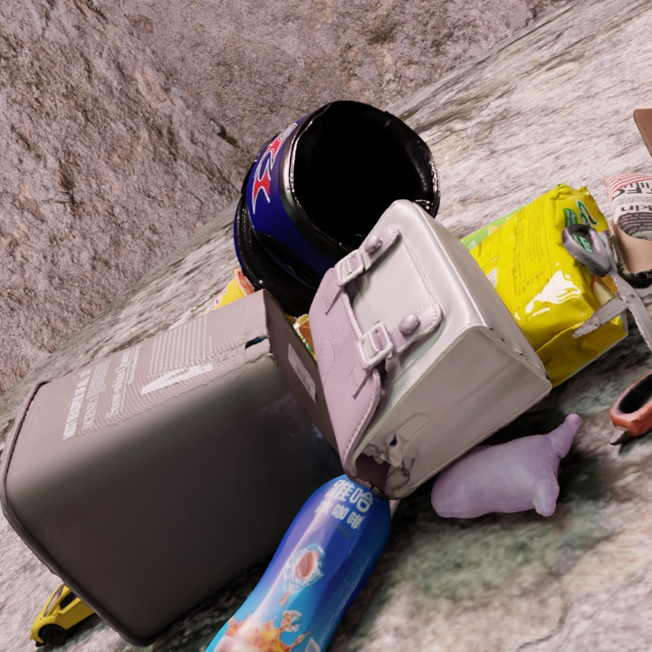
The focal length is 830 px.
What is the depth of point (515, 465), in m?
0.523
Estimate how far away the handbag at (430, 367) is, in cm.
60.3
